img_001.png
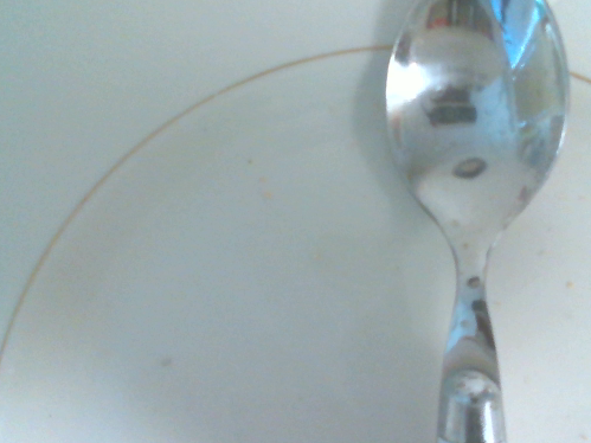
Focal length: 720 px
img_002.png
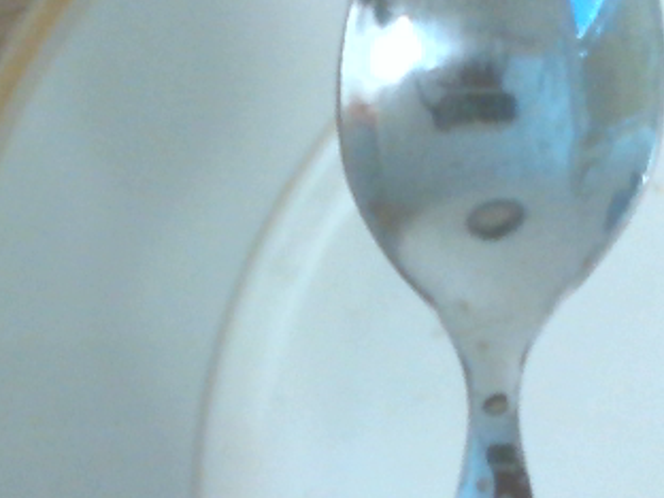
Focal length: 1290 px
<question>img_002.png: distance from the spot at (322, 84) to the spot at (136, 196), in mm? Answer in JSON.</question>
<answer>{"answer_mm": 33}</answer>
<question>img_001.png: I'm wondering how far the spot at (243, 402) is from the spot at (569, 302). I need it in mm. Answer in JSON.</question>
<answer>{"answer_mm": 73}</answer>
